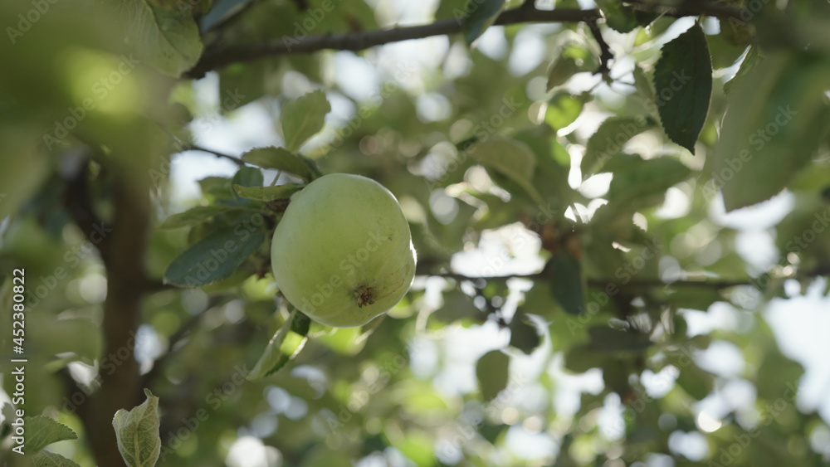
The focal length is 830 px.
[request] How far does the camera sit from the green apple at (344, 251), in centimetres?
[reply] 36.6
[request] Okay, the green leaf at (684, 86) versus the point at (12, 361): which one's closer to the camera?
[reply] green leaf at (684, 86)
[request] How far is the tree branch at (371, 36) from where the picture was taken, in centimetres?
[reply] 44.8
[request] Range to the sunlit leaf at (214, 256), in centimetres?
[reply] 41.1
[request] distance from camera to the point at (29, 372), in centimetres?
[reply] 52.3
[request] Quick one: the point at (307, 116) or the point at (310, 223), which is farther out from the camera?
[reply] point at (307, 116)
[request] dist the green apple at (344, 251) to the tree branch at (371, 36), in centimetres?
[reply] 14.1
